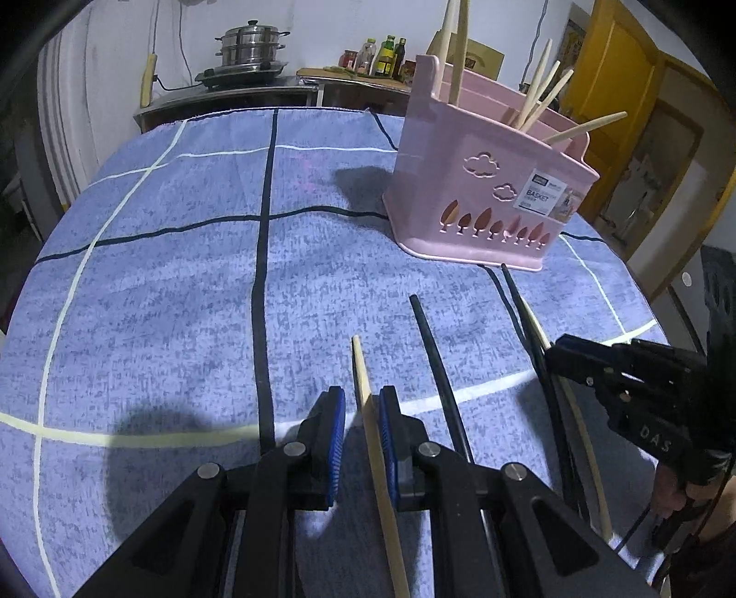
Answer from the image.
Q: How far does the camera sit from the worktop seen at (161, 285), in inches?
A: 5.5 in
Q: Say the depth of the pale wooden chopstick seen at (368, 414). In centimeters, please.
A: 12.5 cm
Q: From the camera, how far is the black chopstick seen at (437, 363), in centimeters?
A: 14.7 cm
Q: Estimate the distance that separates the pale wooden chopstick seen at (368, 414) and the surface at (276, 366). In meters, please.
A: 0.048 m
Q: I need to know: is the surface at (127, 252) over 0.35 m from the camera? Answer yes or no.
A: no
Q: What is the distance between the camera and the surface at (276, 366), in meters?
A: 0.128 m
